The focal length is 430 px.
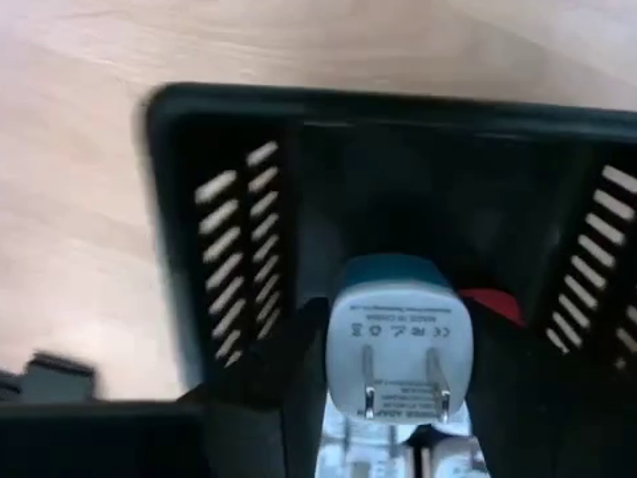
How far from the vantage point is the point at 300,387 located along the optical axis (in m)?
0.071

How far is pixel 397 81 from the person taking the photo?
115 mm

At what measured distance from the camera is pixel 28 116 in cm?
13.5

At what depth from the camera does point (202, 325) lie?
0.331 ft

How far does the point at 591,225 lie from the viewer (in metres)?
0.119

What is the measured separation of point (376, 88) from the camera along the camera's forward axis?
4.60 inches

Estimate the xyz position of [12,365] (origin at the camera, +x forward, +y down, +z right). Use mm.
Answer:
(193, 54, -131)

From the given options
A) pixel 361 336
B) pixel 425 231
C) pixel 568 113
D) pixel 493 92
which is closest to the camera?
pixel 568 113

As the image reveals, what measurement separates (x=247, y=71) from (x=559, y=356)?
0.101 m

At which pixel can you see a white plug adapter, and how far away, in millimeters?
[393,337], 88 millimeters

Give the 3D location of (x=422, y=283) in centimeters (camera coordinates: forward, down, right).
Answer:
(8.7, 0.9, 2.1)

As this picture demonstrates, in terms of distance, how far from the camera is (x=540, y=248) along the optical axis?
0.132 meters

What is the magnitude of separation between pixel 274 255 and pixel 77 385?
0.115 m

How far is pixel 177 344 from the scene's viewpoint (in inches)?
6.87

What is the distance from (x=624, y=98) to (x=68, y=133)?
0.159 m

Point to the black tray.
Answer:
(242, 133)

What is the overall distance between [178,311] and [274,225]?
4.1cm

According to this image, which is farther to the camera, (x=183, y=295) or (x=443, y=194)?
(x=443, y=194)

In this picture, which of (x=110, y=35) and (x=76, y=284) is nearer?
(x=110, y=35)
